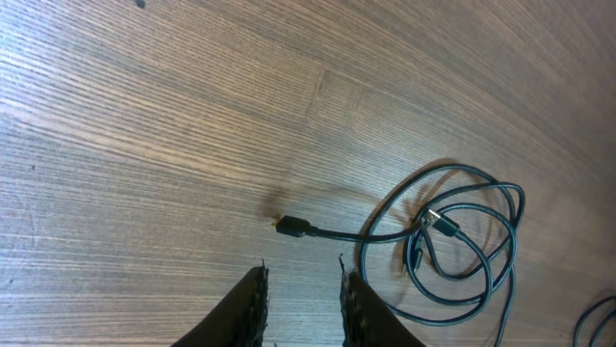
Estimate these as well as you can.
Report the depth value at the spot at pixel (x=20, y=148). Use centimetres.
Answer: 16.4
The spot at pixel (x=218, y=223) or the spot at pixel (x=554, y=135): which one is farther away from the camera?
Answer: spot at pixel (x=554, y=135)
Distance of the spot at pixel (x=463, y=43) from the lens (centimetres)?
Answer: 28.3
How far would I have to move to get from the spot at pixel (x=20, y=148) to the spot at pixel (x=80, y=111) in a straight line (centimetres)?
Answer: 3.5
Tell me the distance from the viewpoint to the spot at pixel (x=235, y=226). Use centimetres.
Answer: 22.6
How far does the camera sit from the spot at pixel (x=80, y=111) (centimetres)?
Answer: 17.1
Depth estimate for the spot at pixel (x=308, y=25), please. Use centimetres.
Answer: 21.7
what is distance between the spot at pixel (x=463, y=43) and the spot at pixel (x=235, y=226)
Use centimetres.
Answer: 25.6
